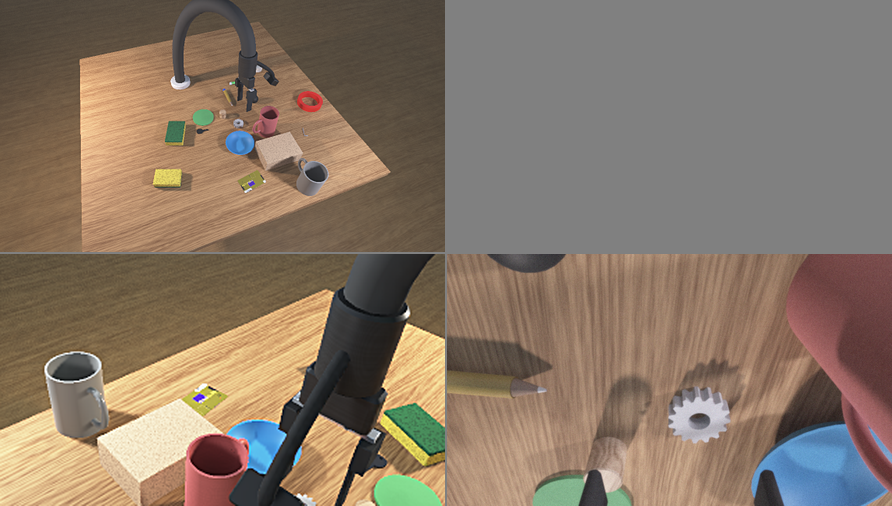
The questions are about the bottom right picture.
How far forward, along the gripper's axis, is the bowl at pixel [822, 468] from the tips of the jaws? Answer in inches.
The bowl at pixel [822, 468] is 3.3 in ahead.
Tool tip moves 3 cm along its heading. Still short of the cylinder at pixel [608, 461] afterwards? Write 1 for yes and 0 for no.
1
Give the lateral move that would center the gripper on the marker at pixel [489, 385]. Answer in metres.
Just about 0.116 m to the left.
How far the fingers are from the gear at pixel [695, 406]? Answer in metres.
It's 0.076 m.
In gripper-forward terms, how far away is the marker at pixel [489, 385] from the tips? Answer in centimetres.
6.8 cm in the pointing direction.
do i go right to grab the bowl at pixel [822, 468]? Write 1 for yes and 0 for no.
1
